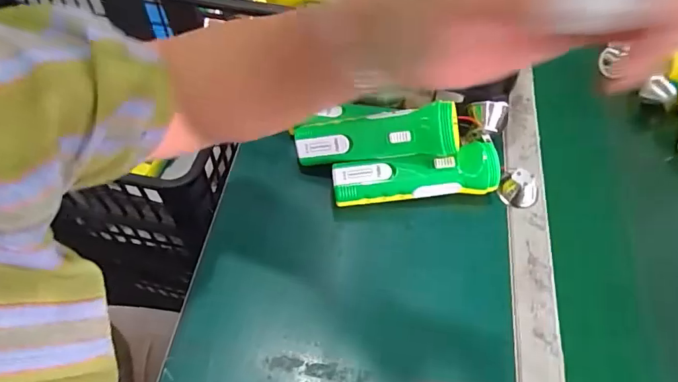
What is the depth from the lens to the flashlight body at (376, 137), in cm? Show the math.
Edges: (295, 146), (457, 126)
True size across the view ≈ 16.7 cm
Size in the image = √((457 − 295)² + (146 − 126)²) = 163 px
Focal length ≈ 460 px
Distance = focal length × true size ÷ size in the image = 460 × 16.7 ÷ 163 = 47.1 cm
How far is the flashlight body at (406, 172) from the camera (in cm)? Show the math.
Edges: (332, 181), (500, 165)
True size across the view ≈ 17.1 cm
Size in the image = √((500 − 332)² + (181 − 165)²) = 169 px
Distance = focal length × true size ÷ size in the image = 460 × 17.1 ÷ 169 = 46.5 cm
